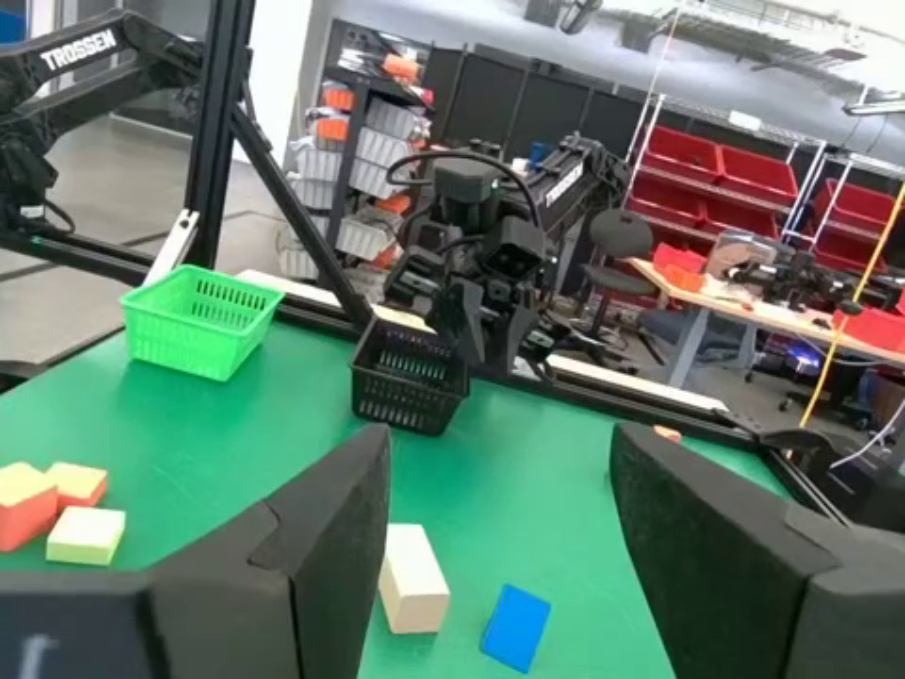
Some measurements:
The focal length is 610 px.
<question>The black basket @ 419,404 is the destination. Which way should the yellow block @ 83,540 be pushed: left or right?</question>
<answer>right</answer>
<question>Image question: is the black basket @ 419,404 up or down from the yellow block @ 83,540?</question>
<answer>up</answer>
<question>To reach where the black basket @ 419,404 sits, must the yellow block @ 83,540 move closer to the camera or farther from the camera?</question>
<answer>farther</answer>
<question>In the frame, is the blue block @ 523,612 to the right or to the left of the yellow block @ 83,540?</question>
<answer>right</answer>
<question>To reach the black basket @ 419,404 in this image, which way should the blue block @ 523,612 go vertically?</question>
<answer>up</answer>
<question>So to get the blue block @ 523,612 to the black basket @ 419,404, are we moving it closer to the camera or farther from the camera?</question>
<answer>farther</answer>
